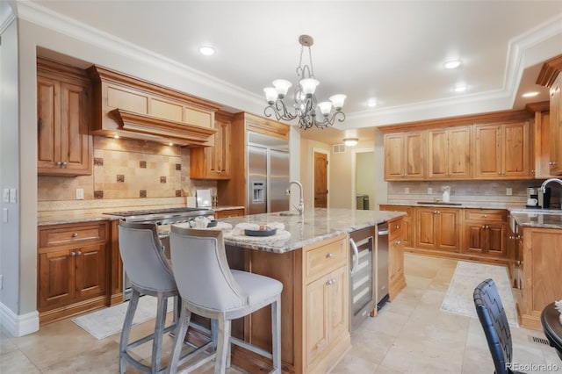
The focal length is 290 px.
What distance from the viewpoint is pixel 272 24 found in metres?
2.61

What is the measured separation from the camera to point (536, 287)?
243 centimetres

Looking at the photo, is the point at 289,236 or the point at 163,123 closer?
the point at 289,236

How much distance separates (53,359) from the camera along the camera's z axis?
2033mm

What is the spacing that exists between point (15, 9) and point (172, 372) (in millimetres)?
3000

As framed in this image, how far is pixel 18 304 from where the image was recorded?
2381mm

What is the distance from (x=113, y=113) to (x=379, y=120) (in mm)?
4346

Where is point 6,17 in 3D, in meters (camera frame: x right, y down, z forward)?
(-2.35, -1.44, 2.51)

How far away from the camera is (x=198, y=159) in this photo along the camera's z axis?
4285mm

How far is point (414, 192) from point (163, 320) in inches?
204

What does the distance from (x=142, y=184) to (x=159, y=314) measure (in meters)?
2.45

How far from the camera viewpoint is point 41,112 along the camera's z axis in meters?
2.75

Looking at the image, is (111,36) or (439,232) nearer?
(111,36)

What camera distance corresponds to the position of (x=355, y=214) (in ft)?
10.2

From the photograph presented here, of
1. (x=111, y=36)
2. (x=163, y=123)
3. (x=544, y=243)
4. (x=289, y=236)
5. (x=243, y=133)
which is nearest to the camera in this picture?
(x=289, y=236)

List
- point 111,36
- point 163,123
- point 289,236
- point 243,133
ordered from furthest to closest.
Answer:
point 243,133, point 163,123, point 111,36, point 289,236

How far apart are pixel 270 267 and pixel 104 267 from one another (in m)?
2.04

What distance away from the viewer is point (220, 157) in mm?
4508

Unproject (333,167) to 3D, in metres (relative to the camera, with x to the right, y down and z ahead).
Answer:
(1.42, -0.54, 8.01)

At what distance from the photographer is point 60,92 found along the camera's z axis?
2.89 m

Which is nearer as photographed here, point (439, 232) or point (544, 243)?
point (544, 243)

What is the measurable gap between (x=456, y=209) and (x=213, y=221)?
14.1 feet

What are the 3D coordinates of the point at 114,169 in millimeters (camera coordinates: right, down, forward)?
(-1992, -216, 3521)
